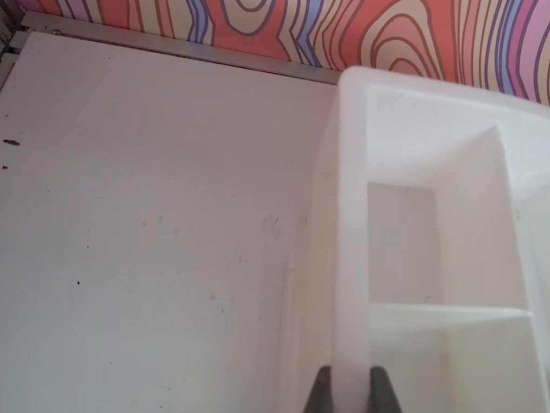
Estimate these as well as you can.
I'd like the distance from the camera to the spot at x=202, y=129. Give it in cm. 40.9 centimetres
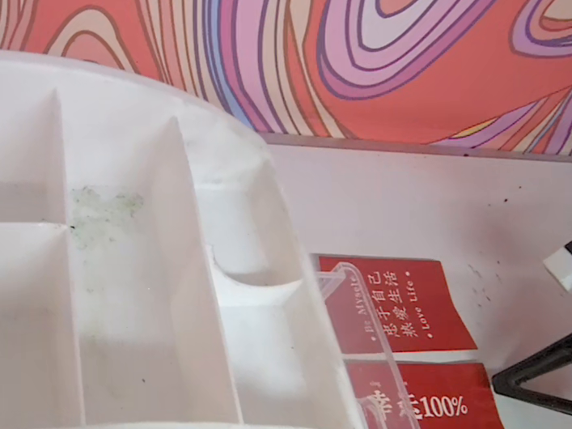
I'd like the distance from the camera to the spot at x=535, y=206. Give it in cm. 76.4 centimetres
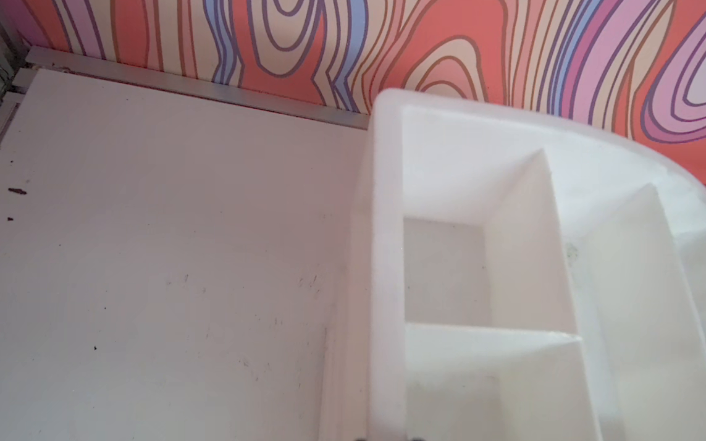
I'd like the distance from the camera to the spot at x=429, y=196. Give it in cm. 15.9 centimetres
